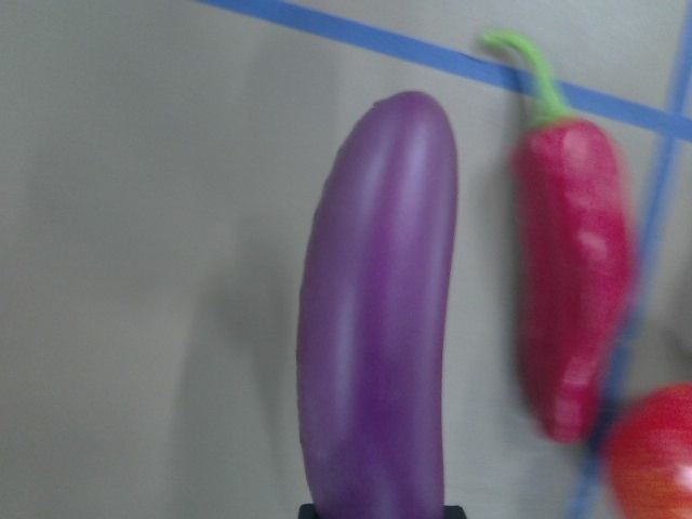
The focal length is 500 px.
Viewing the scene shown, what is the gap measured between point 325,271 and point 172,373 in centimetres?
13.9

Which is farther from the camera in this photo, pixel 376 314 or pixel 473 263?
pixel 473 263

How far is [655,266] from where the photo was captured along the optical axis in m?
0.24

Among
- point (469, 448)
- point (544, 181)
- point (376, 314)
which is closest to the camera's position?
point (376, 314)

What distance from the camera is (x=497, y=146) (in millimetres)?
228

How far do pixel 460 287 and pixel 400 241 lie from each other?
122mm

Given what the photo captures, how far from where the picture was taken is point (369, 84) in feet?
0.73

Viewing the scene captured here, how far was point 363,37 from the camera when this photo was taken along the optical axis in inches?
8.70

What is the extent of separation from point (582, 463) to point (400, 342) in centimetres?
18.0

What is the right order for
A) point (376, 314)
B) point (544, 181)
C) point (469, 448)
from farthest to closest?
point (469, 448)
point (544, 181)
point (376, 314)

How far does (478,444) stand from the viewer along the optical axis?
0.24m

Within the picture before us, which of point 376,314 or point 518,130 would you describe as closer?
point 376,314

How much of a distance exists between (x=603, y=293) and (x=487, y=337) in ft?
0.18

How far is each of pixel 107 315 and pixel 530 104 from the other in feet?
0.70

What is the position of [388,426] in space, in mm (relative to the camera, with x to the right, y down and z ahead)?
(10, 39, 120)

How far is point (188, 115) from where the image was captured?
220 mm

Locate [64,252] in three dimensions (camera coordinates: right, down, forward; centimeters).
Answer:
(-12.5, -0.4, 22.3)

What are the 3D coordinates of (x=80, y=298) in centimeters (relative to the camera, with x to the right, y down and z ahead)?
(-11.9, 1.7, 22.5)

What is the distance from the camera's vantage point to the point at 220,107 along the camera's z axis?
22.1 cm

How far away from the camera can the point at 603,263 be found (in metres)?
0.21

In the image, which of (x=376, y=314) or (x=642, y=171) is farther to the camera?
(x=642, y=171)

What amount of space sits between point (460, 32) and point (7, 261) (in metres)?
0.23

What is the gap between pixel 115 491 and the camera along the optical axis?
23.5cm
